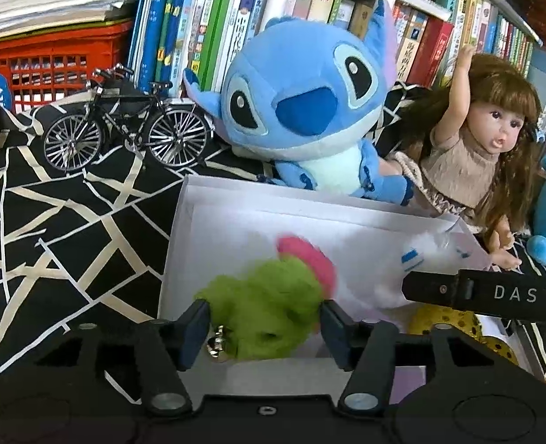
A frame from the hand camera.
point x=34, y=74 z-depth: 255 mm
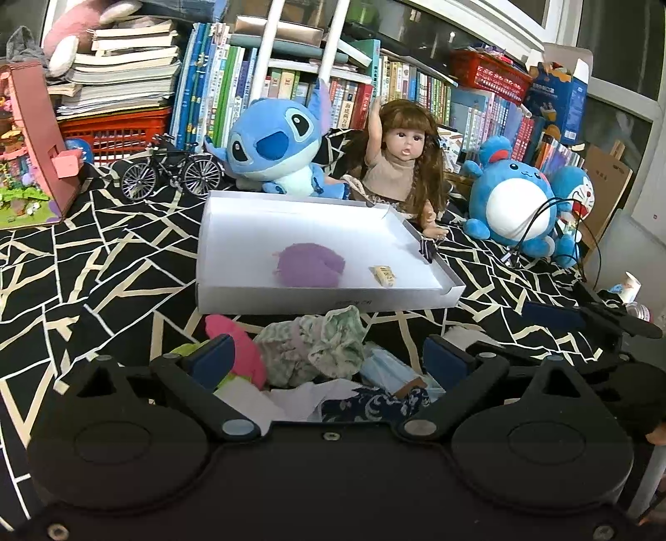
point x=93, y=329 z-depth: 207 mm
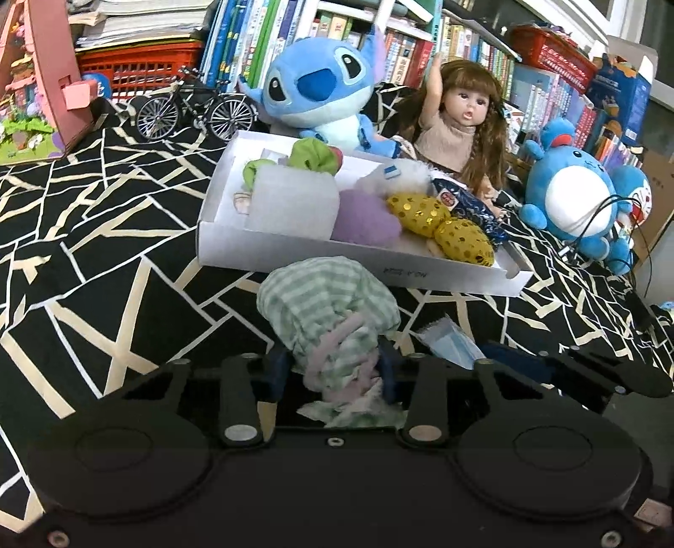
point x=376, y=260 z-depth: 220 mm
